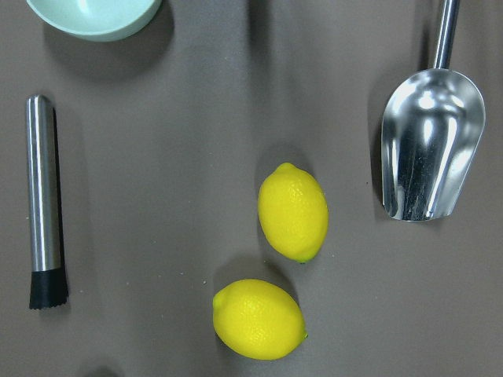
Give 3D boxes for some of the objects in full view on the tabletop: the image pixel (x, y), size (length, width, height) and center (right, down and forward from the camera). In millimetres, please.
- yellow lemon: [256, 319]; [81, 64, 60]; [6, 116, 340] mm
- metal muddler: [49, 286]; [202, 26, 26]; [-201, 11, 357] mm

